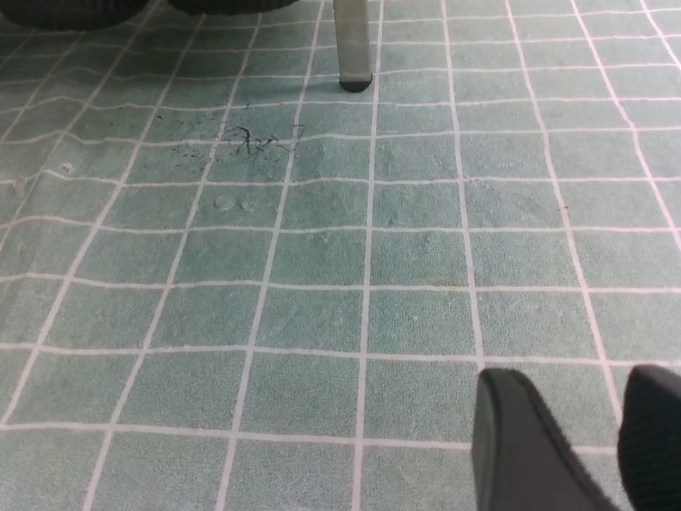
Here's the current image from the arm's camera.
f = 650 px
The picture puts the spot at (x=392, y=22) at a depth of 511 mm.
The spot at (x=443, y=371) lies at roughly 271 mm from the camera.
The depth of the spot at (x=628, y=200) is 340 mm.
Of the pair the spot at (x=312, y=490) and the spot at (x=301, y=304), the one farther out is the spot at (x=301, y=304).
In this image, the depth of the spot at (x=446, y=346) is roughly 280 mm.
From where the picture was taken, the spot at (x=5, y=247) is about 341 mm away.
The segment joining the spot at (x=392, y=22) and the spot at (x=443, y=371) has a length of 331 mm.
